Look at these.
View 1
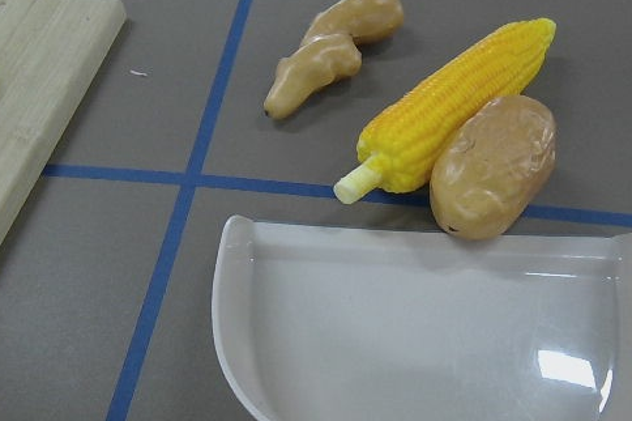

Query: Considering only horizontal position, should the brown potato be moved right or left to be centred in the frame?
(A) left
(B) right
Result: (A)
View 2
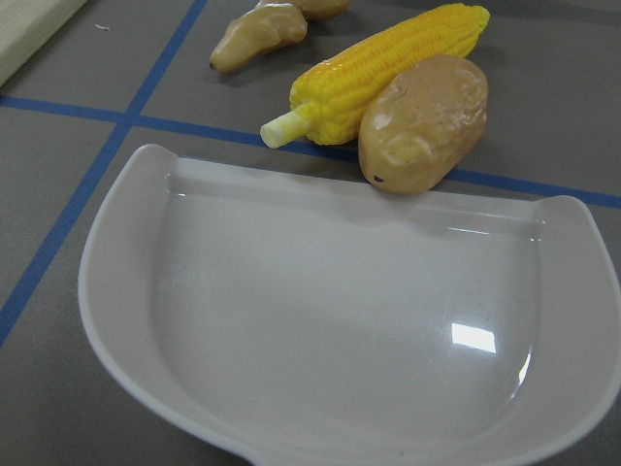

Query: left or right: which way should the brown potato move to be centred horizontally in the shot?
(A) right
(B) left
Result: (B)
